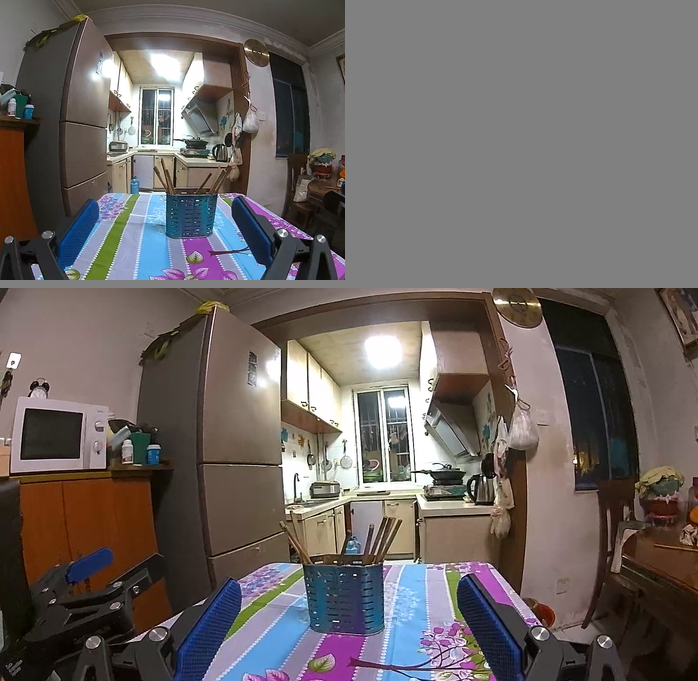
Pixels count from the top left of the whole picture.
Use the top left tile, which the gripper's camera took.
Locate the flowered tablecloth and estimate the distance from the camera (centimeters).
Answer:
(138, 257), 30.5 centimeters

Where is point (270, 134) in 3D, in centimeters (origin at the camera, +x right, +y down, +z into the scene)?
(101.8, -8.6, 146.7)

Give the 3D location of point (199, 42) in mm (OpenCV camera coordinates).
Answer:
(300, -1043, 1486)

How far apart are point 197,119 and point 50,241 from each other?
273.7cm

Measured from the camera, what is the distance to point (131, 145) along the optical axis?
11.369 ft

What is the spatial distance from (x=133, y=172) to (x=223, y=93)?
2139mm

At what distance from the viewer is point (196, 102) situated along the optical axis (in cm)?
230.5

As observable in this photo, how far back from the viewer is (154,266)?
0.280 meters

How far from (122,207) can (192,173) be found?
1.128 meters

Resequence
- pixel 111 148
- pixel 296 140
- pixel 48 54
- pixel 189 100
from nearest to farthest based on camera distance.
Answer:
pixel 48 54
pixel 296 140
pixel 189 100
pixel 111 148

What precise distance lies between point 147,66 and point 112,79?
0.931 m

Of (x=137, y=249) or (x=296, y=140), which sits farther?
(x=296, y=140)

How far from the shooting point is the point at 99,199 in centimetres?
68.0

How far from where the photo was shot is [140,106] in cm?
358.9

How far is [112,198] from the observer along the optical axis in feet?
2.339

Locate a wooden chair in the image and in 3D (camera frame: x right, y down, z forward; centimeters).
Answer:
(293, 185), at (138.6, 47.3, 141.4)

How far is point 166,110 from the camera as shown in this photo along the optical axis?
3.703 meters

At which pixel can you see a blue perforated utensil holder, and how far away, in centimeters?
(189, 215), 40.8 centimeters

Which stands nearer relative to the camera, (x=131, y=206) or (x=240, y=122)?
(x=131, y=206)

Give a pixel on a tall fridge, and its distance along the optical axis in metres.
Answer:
(80, 118), 0.817 metres

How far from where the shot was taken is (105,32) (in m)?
1.342
